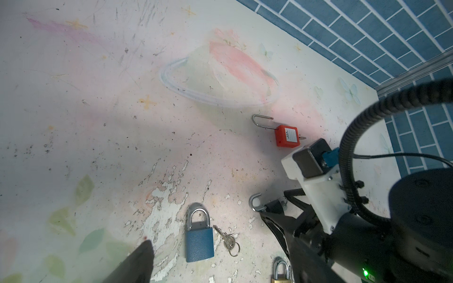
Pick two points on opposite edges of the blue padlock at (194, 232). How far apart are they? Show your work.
Actual size: about 3.8 cm
Opposite edges: (184, 233), (213, 231)
Size in the image = sqrt((213 - 184)^2 + (233 - 231)^2) = 29 px
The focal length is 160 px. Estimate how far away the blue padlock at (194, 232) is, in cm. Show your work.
Depth = focal length * actual size / size in the image = 160 * 3.8 / 29 = 21.0 cm
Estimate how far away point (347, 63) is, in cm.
58.6
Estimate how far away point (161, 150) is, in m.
0.232
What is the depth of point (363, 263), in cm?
15.1
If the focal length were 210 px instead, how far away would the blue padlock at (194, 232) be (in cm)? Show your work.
Depth = focal length * actual size / size in the image = 210 * 3.8 / 29 = 27.5 cm
